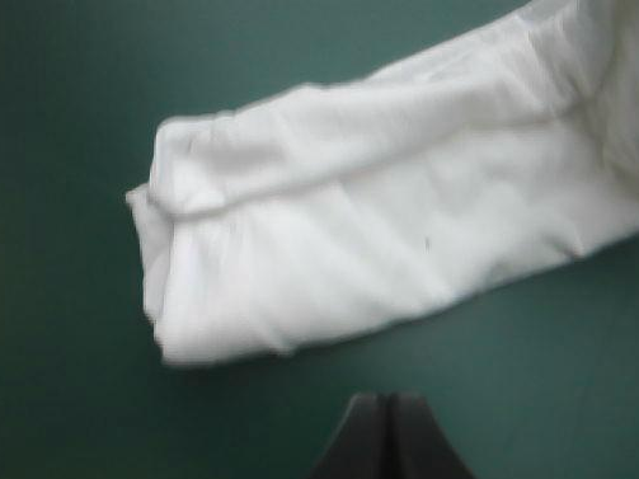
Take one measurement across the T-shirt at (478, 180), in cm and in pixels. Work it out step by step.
True span ≈ 12.8 cm
Opposite edges: (435, 46), (511, 280)
Span in pixels = √((511 − 435)² + (280 − 46)²) = 246 px
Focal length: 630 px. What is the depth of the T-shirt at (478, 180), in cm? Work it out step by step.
Depth = focal length × true span / span in pixels = 630 × 12.8 / 246 = 32.8 cm
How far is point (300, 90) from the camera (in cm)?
31.4
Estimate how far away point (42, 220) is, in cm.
31.6
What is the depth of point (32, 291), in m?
0.311
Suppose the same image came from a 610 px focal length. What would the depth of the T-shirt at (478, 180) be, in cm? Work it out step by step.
Depth = focal length × true span / span in pixels = 610 × 12.8 / 246 = 31.7 cm
